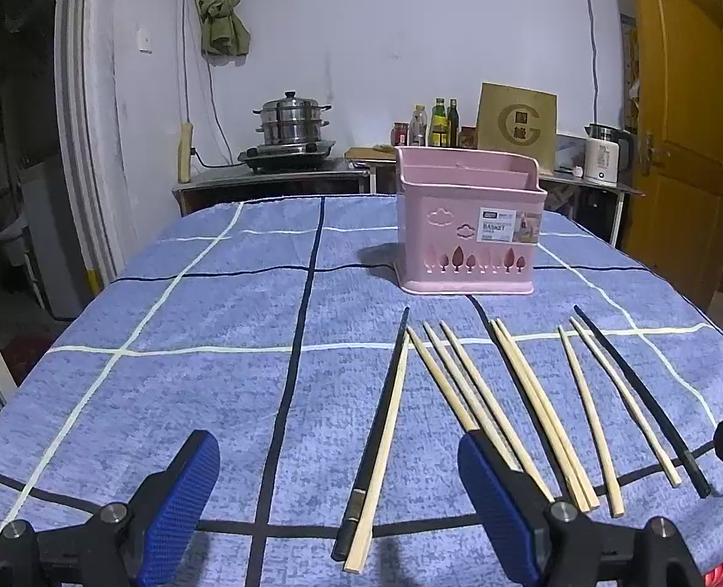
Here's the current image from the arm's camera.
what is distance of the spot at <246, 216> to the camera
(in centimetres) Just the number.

65.5

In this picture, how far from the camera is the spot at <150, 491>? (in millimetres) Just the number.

68

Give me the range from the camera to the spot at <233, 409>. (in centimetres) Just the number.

22.9

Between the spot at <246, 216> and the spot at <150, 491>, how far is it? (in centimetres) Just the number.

63.5

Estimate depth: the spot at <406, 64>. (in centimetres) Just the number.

149.8

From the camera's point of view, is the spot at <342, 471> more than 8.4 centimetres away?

yes

